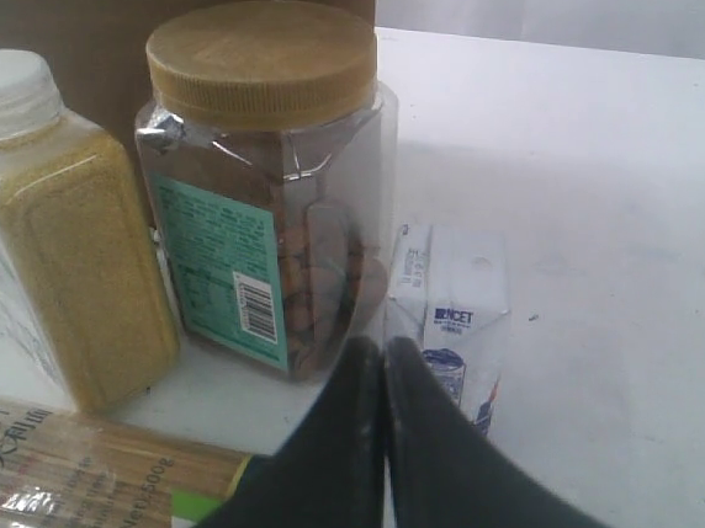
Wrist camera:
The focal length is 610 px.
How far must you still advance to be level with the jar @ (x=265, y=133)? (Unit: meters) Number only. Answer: 0.137
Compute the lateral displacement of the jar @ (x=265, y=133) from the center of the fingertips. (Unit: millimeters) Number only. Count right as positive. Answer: -41
